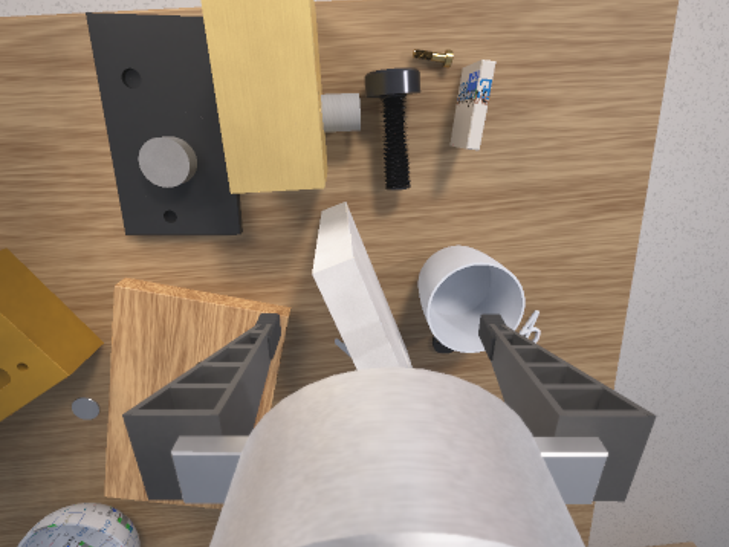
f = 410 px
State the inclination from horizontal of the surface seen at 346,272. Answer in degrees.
0
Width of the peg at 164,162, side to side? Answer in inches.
1.3
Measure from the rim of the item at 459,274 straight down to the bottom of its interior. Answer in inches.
2.1
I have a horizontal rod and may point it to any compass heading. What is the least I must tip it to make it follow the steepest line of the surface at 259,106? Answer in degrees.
0
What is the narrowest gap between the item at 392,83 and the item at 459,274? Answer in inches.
2.4
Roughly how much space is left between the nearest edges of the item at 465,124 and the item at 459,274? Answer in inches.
3.0
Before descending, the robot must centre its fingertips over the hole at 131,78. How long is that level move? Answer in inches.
7.4
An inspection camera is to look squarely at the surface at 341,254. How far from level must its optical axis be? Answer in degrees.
1
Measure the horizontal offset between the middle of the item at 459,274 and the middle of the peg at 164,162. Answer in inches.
9.5
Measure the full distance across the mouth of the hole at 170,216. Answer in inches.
0.4
